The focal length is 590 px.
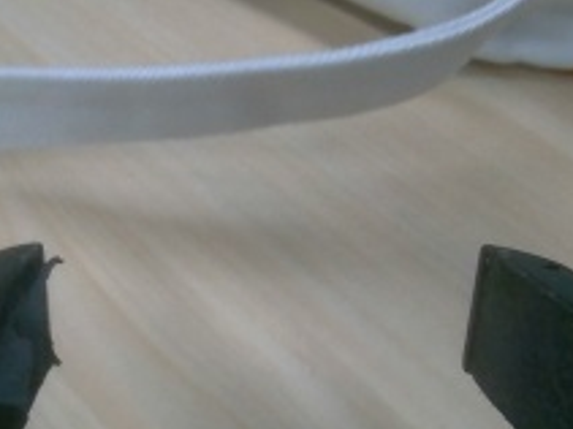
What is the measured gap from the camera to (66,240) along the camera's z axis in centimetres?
15.0

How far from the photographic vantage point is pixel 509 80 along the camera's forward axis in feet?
0.620

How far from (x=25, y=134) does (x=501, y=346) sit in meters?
0.125

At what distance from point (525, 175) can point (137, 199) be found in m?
0.106

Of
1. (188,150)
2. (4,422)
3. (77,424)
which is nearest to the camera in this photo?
(4,422)

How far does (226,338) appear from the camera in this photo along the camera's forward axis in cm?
14.0

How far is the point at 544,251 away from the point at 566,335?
8.7 centimetres

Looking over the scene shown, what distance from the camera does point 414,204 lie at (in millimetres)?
163

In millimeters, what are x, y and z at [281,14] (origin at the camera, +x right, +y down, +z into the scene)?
(-3, -66, 200)

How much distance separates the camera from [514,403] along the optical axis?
0.281 ft

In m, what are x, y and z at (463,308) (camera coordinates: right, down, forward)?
(0.042, 0.023, 0.148)

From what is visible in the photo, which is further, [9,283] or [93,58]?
[93,58]

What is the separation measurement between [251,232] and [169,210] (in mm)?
23

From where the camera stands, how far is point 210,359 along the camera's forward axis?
0.448 ft

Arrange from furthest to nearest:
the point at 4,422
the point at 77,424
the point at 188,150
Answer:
1. the point at 188,150
2. the point at 77,424
3. the point at 4,422

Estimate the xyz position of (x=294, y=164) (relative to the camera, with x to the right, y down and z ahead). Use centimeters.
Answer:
(0.2, -1.4, 16.7)

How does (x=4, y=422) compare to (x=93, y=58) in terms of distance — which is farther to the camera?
(x=93, y=58)

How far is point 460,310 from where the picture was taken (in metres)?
0.148

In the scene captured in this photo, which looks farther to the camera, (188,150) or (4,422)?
(188,150)

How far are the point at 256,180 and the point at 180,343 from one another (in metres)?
0.050

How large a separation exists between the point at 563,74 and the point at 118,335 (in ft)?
0.497

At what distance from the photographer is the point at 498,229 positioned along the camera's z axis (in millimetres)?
161

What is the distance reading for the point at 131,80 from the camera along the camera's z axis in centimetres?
13.7
